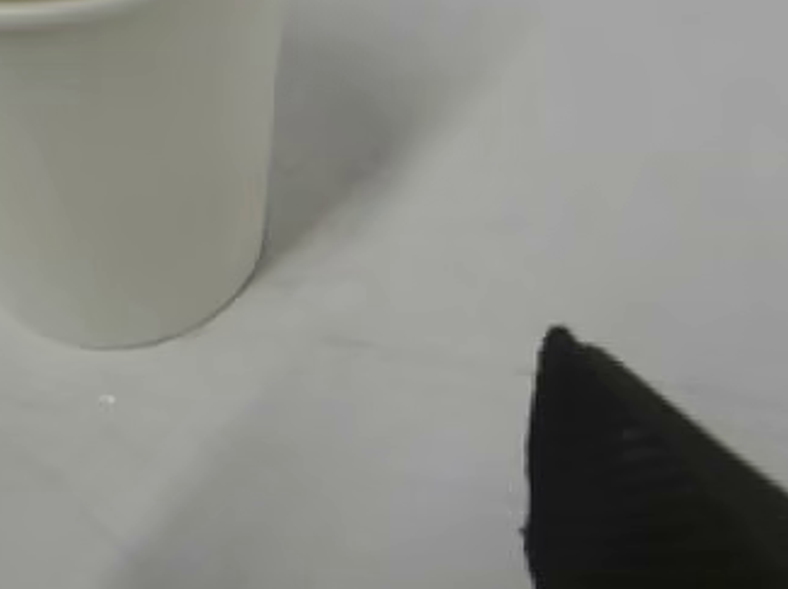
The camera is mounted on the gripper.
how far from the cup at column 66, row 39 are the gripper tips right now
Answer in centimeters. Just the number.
5.4
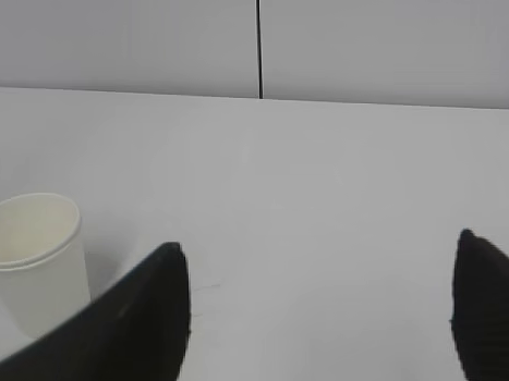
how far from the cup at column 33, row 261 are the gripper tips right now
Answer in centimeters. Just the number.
29.5
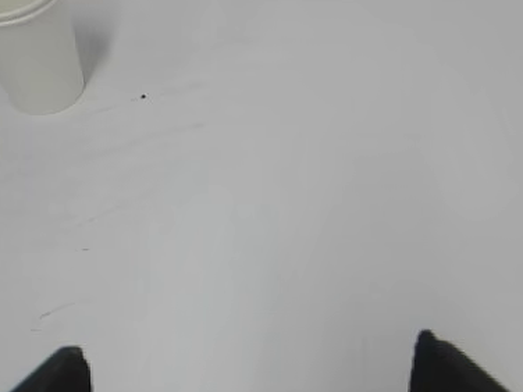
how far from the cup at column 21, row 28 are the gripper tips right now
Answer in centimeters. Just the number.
34.9
